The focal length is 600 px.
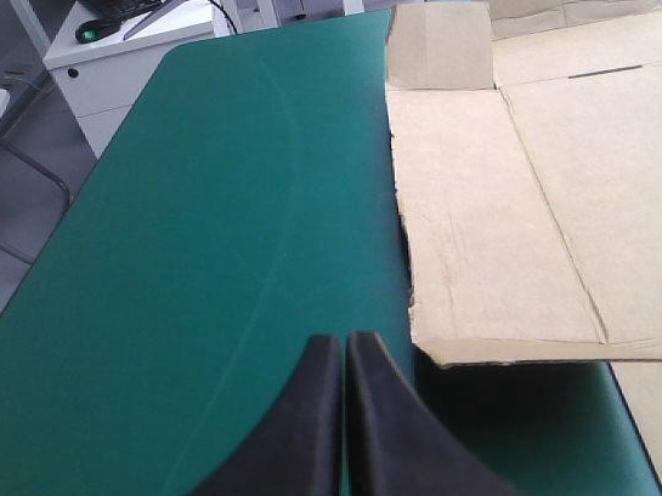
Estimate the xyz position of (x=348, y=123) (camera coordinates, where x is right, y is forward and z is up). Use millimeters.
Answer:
(15, 534, 113)

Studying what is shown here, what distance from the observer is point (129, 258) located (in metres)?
0.448

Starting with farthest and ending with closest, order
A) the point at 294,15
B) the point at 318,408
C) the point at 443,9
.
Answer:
the point at 294,15 → the point at 443,9 → the point at 318,408

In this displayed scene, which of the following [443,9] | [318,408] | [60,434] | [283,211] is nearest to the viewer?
[318,408]

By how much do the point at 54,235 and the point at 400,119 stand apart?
0.302 metres

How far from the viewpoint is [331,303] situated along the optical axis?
37.2cm

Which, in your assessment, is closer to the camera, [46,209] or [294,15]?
[46,209]

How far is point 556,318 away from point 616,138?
18.3cm

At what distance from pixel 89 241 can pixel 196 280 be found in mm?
118

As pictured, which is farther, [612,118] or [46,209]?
[46,209]

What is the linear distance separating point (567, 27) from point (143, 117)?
17.34 inches

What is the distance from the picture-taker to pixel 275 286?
39.3 centimetres

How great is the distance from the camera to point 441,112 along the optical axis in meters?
0.515

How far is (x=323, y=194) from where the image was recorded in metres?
0.459

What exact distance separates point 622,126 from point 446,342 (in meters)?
0.245

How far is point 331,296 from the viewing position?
0.376 m

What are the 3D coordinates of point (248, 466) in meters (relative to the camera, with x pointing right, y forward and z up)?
(-0.010, 0.074, -0.026)

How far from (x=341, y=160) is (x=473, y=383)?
23.8 centimetres

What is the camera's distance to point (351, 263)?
39.5 centimetres

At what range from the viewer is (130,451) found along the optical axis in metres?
0.322

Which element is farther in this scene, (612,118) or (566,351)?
(612,118)

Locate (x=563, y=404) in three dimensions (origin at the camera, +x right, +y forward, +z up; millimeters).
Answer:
(110, 291, -75)

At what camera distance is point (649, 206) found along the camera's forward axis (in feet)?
1.243
